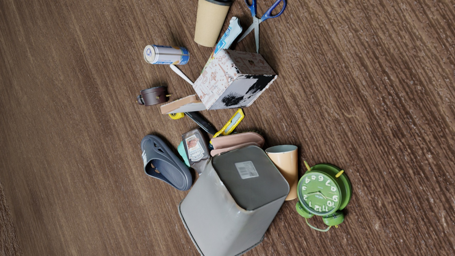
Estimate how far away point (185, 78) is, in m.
0.992
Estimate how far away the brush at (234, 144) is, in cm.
85.9
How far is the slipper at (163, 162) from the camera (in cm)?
106.6
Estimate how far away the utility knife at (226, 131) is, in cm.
91.3
